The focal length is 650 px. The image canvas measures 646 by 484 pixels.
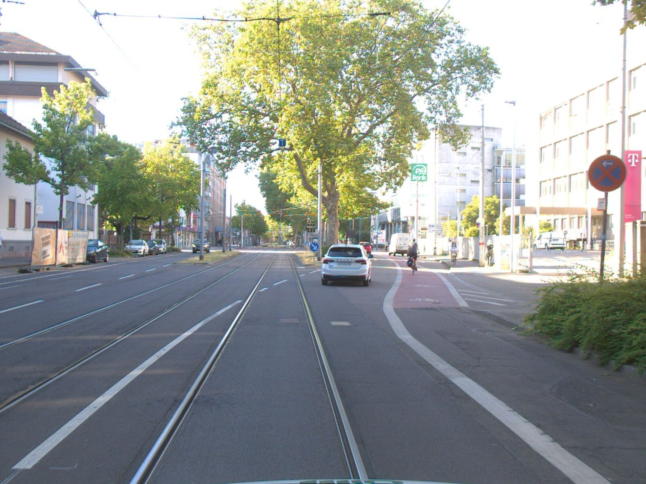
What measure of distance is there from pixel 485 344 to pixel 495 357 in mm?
1058

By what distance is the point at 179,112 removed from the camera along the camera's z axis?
50458mm

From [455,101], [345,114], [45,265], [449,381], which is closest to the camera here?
[449,381]

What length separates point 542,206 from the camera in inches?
2940

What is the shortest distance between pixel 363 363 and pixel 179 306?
7.81 metres

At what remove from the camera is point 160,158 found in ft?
253

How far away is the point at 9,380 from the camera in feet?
23.4

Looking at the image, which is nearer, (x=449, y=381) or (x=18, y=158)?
(x=449, y=381)

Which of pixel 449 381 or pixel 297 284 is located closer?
pixel 449 381

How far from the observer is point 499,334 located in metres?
11.6

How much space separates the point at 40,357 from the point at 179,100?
45645mm

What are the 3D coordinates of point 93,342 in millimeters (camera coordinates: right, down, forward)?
(-3463, 1450, 9838)

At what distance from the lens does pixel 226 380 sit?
23.9 ft

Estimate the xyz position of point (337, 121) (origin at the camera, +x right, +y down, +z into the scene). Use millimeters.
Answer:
(1250, -9925, 56127)

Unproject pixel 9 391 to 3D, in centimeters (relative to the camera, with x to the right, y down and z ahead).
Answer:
(-317, 144, 655)

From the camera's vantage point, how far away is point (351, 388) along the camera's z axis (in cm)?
693

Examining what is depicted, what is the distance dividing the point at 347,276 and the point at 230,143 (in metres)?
30.9

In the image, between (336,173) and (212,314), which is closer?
(212,314)

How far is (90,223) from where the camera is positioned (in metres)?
61.7

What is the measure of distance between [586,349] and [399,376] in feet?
11.4

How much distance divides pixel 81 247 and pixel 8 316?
26.3 m

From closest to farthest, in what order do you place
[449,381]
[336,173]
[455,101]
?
[449,381] → [336,173] → [455,101]

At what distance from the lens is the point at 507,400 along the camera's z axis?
655 cm
